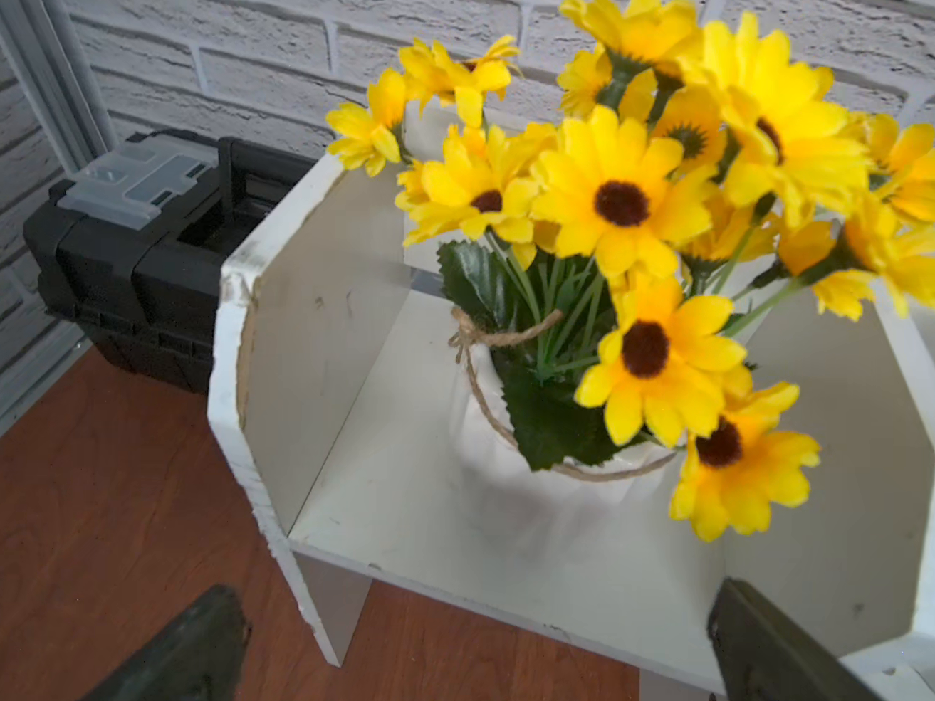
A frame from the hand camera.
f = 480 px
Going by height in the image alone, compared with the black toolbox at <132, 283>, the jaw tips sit lower.
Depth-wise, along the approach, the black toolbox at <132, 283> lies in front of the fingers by 29.1 cm.
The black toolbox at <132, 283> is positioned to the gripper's left.
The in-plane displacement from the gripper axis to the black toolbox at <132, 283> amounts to 28.1 cm left and 4.3 cm down.
